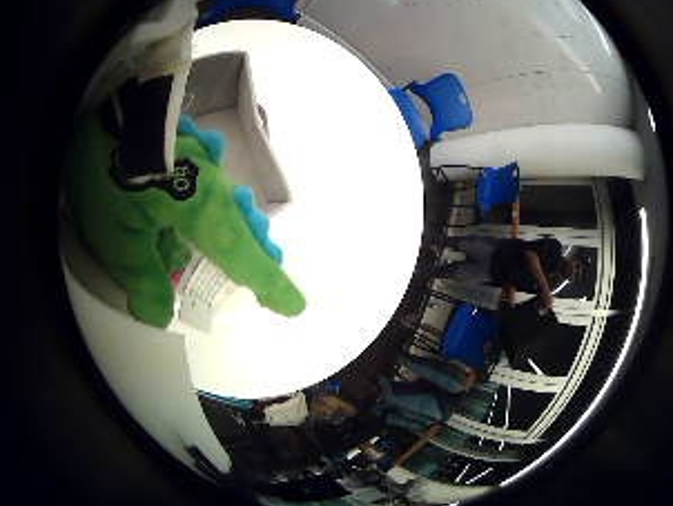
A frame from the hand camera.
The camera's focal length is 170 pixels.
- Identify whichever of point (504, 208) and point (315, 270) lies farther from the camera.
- point (504, 208)
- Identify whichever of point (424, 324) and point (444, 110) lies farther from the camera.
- point (424, 324)
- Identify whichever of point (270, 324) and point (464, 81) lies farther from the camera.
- point (464, 81)
